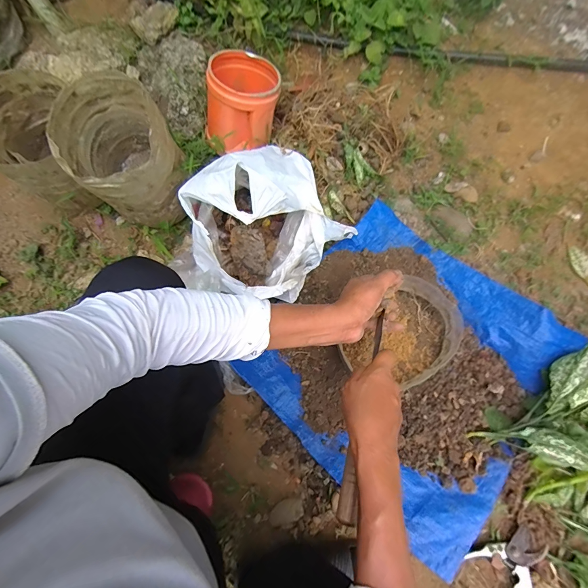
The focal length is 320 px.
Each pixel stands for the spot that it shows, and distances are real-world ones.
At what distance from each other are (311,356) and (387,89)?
664mm

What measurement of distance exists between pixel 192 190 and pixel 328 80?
0.501 metres

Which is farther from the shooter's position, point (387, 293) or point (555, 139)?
point (555, 139)

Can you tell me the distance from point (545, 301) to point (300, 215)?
1.792ft

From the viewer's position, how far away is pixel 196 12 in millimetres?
809

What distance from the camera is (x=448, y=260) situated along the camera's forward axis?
0.720 meters

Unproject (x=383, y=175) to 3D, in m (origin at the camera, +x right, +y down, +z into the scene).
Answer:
(0.205, -0.272, 0.737)

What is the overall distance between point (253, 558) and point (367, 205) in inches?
29.44

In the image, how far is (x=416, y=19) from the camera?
0.737m

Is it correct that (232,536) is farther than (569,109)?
No

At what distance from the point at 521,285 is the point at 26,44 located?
4.090ft

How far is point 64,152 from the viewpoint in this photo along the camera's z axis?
0.542 meters

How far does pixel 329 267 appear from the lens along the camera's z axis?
2.343ft

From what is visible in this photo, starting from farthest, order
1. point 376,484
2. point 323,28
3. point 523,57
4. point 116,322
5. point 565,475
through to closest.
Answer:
point 323,28 → point 523,57 → point 565,475 → point 376,484 → point 116,322

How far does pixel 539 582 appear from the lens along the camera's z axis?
55.2 cm

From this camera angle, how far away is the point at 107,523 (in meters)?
0.195

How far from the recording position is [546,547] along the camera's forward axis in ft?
1.841

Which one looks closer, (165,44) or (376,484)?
(376,484)

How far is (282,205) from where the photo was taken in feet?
2.033

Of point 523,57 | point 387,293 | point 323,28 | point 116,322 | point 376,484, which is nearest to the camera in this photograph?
point 116,322

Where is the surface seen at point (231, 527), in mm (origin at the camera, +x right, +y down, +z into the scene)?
(-120, 449, 619)

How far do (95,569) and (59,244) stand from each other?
788 mm

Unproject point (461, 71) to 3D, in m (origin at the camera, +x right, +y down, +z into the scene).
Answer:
(0.408, -0.542, 0.784)
